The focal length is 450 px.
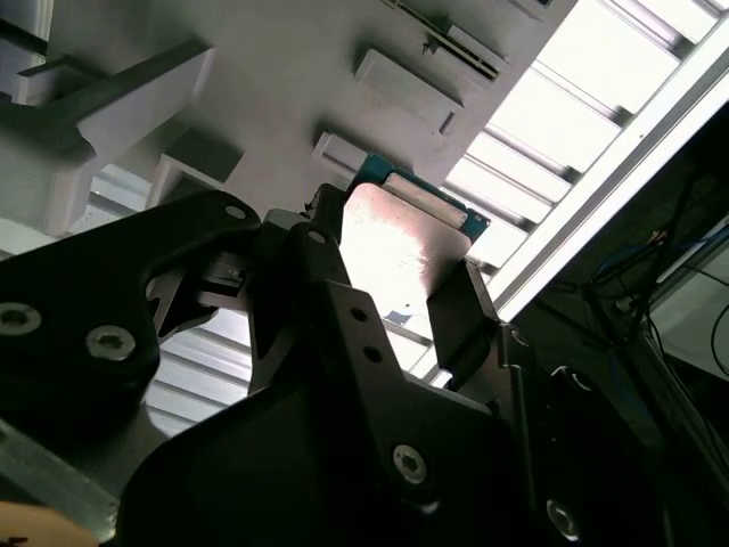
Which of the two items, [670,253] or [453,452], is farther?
[670,253]

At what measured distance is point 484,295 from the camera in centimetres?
14.0

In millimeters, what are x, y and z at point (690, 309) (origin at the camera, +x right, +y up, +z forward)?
(886, -107, 1206)

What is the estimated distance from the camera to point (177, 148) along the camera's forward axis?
0.759 ft

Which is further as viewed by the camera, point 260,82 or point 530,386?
point 260,82

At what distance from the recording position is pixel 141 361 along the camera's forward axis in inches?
2.57

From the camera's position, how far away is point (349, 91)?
0.238 m

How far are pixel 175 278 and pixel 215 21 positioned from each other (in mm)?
179

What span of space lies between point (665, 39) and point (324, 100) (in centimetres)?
17.6

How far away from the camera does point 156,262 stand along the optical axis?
0.276ft

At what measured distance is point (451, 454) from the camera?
0.076 metres

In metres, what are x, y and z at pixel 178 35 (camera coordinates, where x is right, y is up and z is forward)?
(-0.093, 0.118, 0.225)

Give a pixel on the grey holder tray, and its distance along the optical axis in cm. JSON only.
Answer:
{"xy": [285, 68], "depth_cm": 23.3}

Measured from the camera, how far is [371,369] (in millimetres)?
77

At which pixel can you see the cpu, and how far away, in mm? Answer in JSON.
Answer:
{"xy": [399, 239], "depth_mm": 146}

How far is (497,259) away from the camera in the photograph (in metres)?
0.305

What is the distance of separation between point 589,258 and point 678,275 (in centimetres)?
21.5

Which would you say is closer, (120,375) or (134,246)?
(120,375)

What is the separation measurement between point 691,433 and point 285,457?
46.05 inches
